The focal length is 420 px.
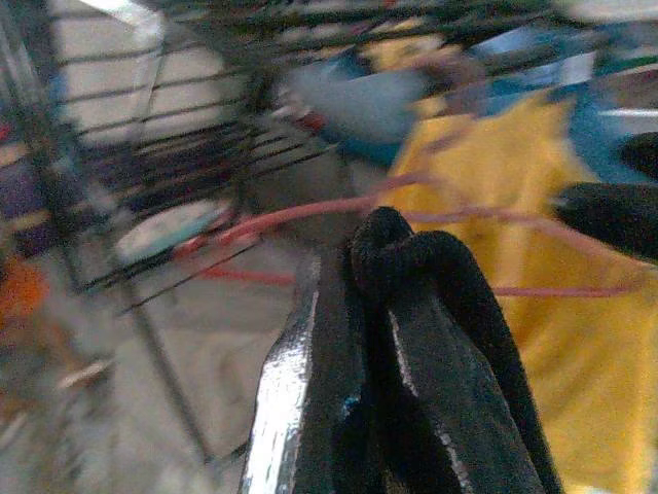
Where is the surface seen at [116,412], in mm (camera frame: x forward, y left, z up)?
(984, 510, -389)

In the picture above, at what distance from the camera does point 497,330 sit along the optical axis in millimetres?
84

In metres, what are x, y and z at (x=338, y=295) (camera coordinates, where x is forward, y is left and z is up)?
(0.070, -0.001, -0.008)

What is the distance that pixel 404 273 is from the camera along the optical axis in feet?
0.236

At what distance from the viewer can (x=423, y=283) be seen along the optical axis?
0.072 metres

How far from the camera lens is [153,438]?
930 millimetres

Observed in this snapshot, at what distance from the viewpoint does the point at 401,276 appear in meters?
0.072

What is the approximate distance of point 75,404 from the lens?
1.001m

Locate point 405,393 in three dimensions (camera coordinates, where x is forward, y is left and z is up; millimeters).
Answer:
(60, -11, -21)

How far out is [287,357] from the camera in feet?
0.208

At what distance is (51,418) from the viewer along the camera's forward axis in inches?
38.24

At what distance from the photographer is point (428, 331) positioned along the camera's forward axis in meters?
0.064
